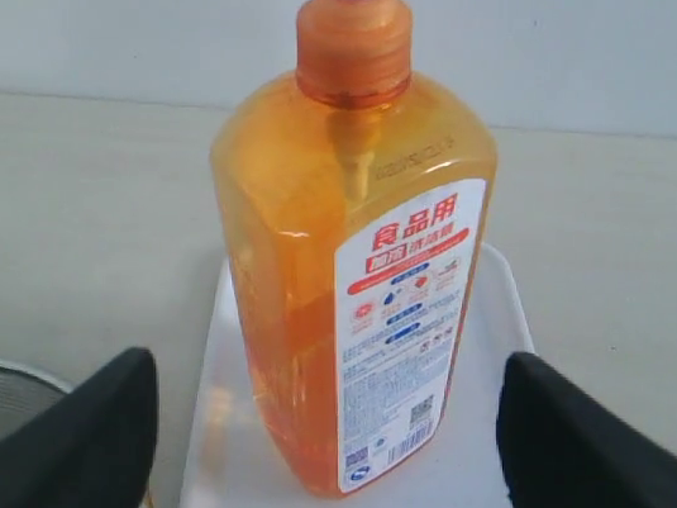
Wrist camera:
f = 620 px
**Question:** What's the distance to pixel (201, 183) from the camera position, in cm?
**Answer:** 50.3 centimeters

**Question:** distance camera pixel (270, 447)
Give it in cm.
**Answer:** 34.3 centimeters

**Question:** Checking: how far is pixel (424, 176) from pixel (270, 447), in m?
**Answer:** 0.212 meters

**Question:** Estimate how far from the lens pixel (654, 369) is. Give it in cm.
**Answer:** 37.7 centimeters

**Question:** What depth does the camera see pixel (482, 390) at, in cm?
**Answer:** 36.5 centimeters

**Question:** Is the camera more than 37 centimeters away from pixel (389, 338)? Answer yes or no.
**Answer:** No

